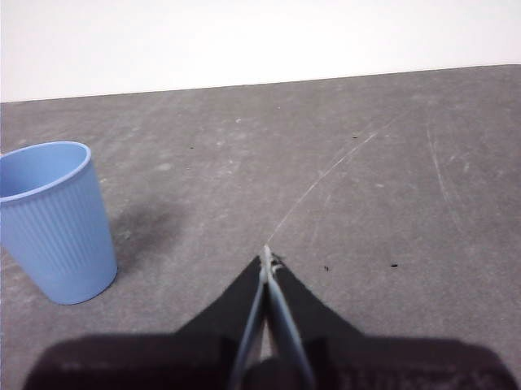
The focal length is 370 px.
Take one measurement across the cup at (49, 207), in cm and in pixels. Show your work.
Real size ≈ 12.1 cm
Endpoints: (36, 144), (69, 304)
Size in the image = √((69 − 36)² + (304 − 144)²) = 163 px
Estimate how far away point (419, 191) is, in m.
0.365
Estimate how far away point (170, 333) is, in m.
0.253
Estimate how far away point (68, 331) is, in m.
0.261
